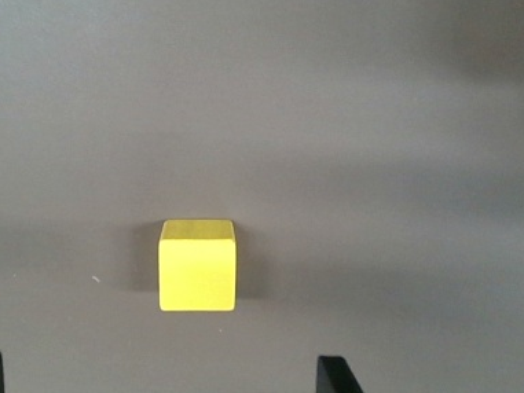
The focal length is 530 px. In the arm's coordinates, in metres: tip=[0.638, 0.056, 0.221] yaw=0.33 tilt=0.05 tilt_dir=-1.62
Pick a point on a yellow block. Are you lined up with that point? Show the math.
Yellow block: at (198, 248)
Spot straight below the gripper: (187, 207)
Error right in the image ≈ 0.008 m
Error up in the image ≈ -0.016 m
Image right, in the arm's axes = (cos(yaw), sin(yaw)) = (cos(0.33), sin(0.33)) = (0.946, 0.324)
Image up, in the arm's axes = (-sin(yaw), cos(yaw)) = (-0.324, 0.946)
Move = error right × image right + error up × image up = 0.008 × (0.946, 0.324) + (-0.016) × (-0.324, 0.946) = (0.013, -0.013) m
Goal = tip + move = (0.638, 0.056) + (0.013, -0.013) = (0.651, 0.043) m
Distance to move = √(0.013² + (-0.013)²) = 0.018 m
Lined up (within 0.02 m)? 0.018 < 0.02, so yes
